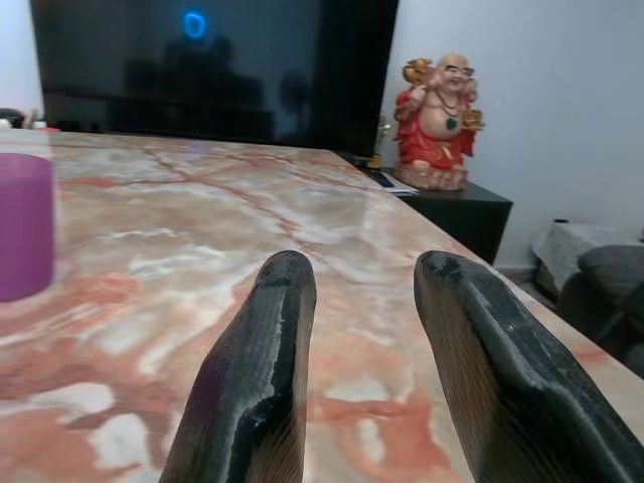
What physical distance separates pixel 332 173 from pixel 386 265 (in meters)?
0.365

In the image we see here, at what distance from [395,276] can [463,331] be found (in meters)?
0.291

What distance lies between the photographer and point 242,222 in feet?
1.433

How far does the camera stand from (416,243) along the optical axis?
44.1cm

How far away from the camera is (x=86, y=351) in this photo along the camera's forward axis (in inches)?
8.88

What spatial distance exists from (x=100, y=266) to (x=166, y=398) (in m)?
0.159

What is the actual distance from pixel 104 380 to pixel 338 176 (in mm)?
546

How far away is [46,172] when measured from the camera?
0.833 ft

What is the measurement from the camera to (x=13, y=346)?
0.733 feet

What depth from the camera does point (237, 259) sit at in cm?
35.4

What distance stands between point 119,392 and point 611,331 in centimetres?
90.7

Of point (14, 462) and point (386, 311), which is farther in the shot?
point (386, 311)

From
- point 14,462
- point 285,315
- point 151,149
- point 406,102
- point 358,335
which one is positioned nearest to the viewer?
point 285,315

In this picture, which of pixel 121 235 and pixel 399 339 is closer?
pixel 399 339

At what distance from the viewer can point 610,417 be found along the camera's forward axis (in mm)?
56

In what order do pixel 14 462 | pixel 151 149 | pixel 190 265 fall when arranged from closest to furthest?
pixel 14 462, pixel 190 265, pixel 151 149

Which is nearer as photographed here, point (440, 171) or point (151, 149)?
point (151, 149)

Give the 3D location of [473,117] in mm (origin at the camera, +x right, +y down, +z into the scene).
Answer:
(516, -409, 1380)

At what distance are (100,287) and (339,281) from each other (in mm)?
181

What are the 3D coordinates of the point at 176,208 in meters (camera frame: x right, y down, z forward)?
(-0.166, -0.030, 0.452)

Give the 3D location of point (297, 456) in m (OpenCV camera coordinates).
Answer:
(-0.004, 0.036, 0.065)

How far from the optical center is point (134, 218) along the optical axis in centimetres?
41.0

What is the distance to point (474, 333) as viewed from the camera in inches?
2.61
